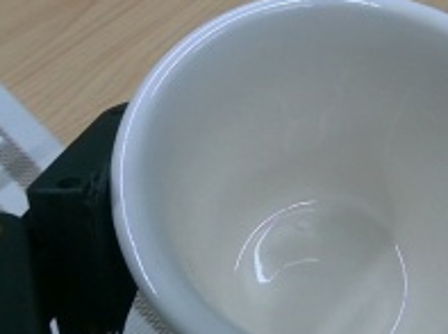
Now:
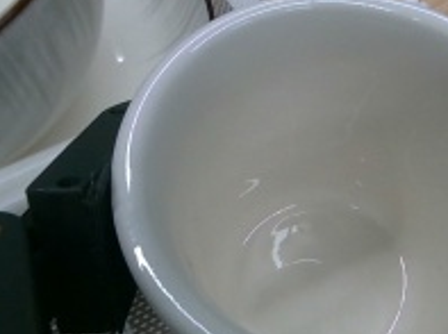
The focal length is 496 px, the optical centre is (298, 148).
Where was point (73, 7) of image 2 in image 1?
out of view
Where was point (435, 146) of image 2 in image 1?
out of view
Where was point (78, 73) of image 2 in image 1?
out of view
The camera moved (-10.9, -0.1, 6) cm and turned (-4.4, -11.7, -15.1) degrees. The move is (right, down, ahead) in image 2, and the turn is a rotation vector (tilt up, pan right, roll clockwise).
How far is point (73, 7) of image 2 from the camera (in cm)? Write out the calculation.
Same point in image 1: out of view, so can't triangulate
Estimated depth ~ 11.8 cm
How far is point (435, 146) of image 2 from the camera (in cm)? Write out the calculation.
Same point in image 1: out of view, so can't triangulate
Estimated depth ~ 10.3 cm
